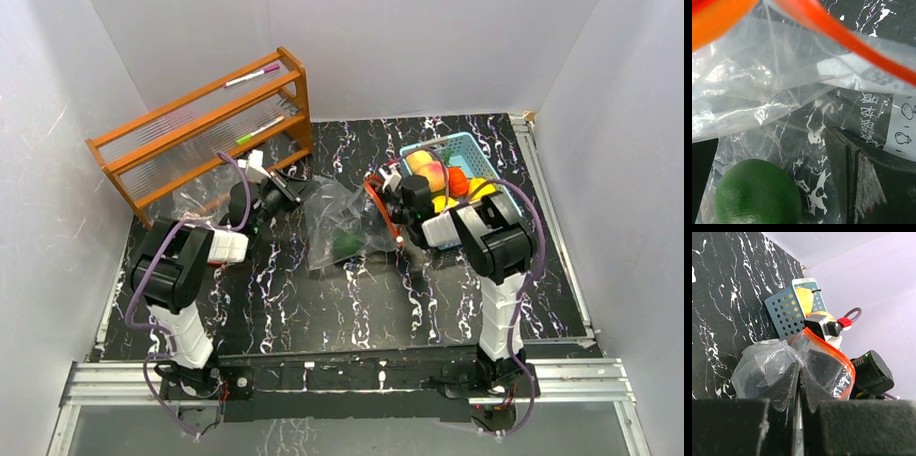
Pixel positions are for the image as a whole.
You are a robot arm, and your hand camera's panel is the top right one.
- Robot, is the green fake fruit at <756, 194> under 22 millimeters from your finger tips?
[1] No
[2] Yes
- 1
